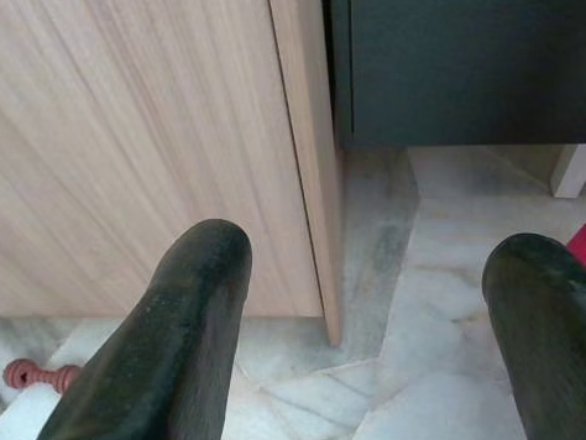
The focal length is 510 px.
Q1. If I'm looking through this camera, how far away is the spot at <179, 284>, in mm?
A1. 77mm

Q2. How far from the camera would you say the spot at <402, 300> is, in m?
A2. 0.718m

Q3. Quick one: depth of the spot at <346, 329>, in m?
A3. 0.703m

